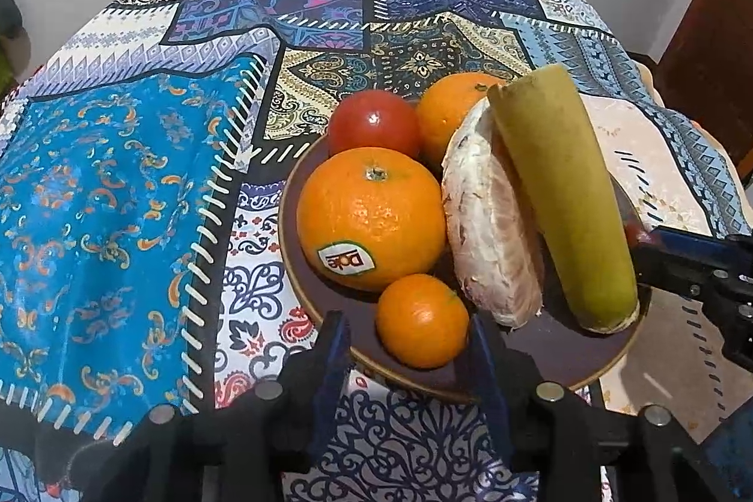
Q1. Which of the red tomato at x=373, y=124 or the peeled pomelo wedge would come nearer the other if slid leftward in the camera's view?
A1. the peeled pomelo wedge

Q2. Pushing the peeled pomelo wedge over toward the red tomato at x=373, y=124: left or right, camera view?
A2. left

